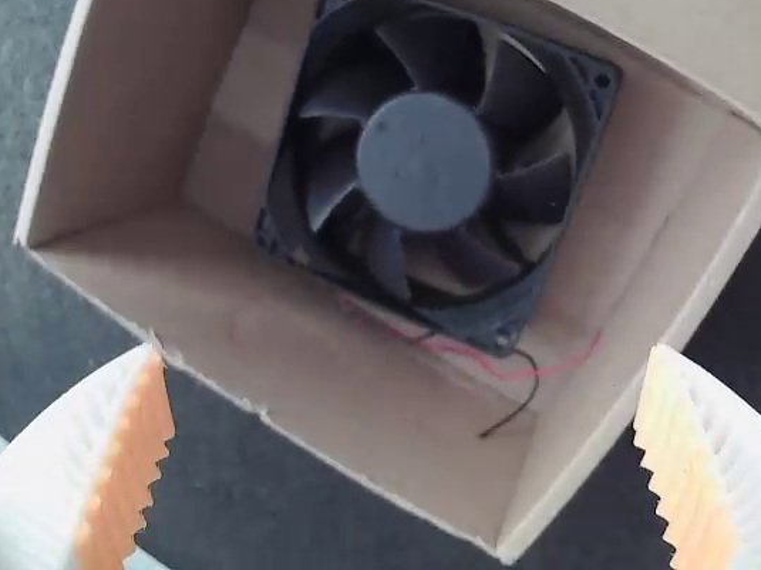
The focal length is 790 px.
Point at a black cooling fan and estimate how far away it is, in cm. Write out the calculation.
Position in the image: (434, 165)
Opposite edges: (371, 299), (479, 19)
Size in pixels = sqrt((479 - 371)^2 + (299 - 19)^2) = 300 px
True size: about 9.2 cm
Depth = focal length * true size / size in pixels = 790 * 9.2 / 300 = 24.2 cm
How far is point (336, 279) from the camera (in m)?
0.25
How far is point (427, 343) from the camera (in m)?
0.27
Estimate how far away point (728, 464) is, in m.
0.10
